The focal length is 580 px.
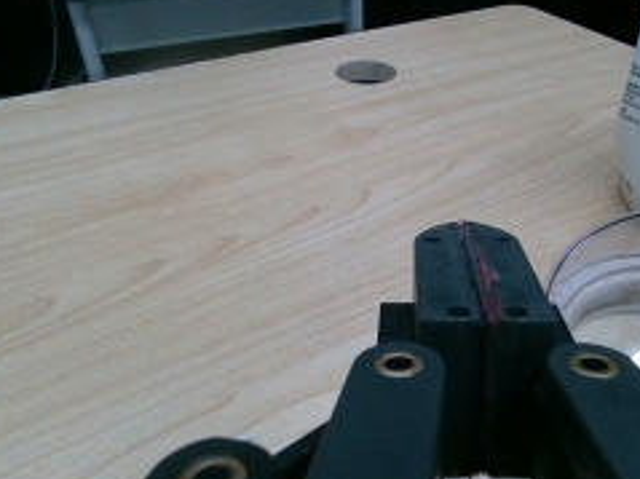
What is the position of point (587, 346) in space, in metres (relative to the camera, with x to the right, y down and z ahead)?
(0.034, 0.014, 0.070)

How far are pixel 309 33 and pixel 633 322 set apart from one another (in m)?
1.746

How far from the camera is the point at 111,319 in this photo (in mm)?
268

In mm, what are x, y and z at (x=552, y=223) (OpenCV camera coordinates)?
(127, -9, 303)

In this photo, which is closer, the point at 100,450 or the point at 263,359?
the point at 100,450

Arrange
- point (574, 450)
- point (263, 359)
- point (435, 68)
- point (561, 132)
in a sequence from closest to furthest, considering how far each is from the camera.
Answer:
point (574, 450)
point (263, 359)
point (561, 132)
point (435, 68)

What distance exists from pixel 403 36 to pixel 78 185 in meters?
0.322

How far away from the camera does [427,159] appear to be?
0.361 m

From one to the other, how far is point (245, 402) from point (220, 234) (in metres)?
0.108

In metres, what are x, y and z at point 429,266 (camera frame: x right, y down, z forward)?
(0.018, 0.004, 0.091)

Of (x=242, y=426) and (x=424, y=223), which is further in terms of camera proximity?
(x=424, y=223)

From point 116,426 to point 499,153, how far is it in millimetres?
266

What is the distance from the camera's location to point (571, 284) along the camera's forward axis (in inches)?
4.98

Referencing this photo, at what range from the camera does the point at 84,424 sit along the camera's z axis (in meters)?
0.226

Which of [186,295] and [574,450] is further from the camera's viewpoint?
[186,295]

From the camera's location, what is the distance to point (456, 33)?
537 mm

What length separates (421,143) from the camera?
1.239ft

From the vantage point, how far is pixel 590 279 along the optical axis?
0.415ft

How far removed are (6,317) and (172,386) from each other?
8.9cm

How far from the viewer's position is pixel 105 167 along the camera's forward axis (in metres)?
0.368

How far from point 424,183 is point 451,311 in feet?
0.874

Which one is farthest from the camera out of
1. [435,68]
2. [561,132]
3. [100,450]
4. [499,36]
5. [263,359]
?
[499,36]

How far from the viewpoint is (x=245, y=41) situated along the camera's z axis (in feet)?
5.566
